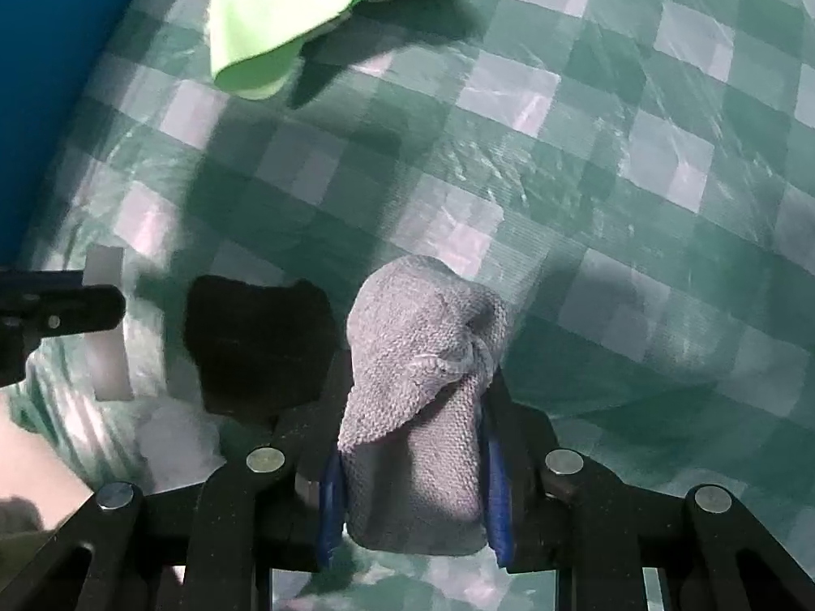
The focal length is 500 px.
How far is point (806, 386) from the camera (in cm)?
14.5
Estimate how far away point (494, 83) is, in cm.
19.2
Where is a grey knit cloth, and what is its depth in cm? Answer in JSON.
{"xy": [427, 337], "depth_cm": 9.4}
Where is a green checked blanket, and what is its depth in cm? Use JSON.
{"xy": [752, 231], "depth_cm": 16.0}
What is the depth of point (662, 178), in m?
0.171
